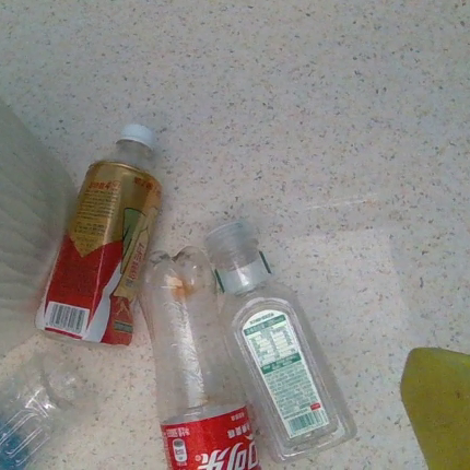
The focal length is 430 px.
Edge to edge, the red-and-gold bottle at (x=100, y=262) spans 2.6 inches.
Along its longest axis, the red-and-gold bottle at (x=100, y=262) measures 6.9 inches.
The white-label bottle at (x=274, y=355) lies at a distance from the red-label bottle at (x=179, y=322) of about 2.8 inches.
